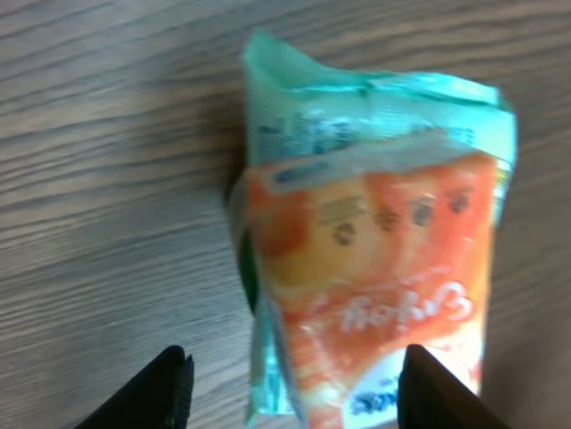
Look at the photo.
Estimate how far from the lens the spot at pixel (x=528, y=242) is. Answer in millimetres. 268 millimetres
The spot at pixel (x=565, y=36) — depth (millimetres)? 225 millimetres
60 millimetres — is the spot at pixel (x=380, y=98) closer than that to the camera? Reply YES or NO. NO
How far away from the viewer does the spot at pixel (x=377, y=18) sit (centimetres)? 20.2 centimetres
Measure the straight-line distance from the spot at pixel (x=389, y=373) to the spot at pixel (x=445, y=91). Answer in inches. 3.0 inches
